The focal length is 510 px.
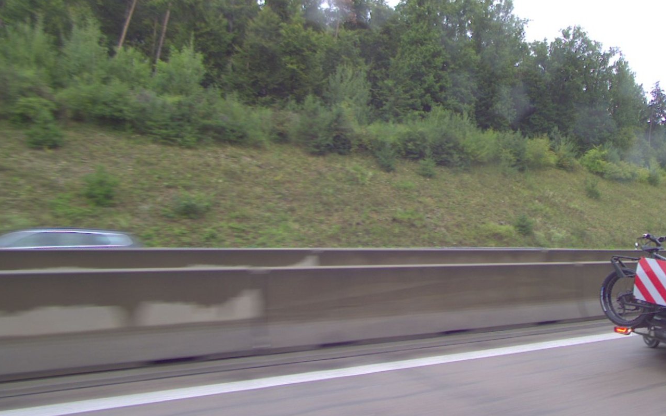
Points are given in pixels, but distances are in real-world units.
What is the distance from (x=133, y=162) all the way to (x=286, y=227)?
389 inches

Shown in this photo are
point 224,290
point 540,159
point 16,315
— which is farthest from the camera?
point 540,159

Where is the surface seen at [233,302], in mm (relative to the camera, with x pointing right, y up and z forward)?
(-1198, -1104, 6333)

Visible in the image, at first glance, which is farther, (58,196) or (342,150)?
(342,150)

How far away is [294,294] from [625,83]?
440 centimetres

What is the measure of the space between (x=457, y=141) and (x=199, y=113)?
77.2 ft

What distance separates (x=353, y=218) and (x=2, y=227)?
1875 cm

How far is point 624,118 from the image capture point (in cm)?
450

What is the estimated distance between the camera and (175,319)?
6.03m

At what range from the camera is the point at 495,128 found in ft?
177

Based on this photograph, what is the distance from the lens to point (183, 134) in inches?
1423

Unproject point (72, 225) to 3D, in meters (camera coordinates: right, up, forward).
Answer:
(-12.67, -0.85, 26.53)

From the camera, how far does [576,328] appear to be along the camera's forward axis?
4.63 meters

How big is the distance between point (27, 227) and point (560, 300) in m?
26.7

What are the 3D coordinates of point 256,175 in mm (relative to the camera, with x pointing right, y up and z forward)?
(-5055, 2043, 35119)

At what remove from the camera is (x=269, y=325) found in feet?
21.3

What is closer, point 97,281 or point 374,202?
point 97,281

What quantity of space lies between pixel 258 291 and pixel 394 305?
2.02m

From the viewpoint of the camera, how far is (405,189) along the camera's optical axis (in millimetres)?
39871

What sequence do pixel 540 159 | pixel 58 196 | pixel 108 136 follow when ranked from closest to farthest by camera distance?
pixel 58 196, pixel 108 136, pixel 540 159

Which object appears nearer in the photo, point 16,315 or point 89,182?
point 16,315

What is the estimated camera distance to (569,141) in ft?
191

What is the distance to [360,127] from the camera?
146ft
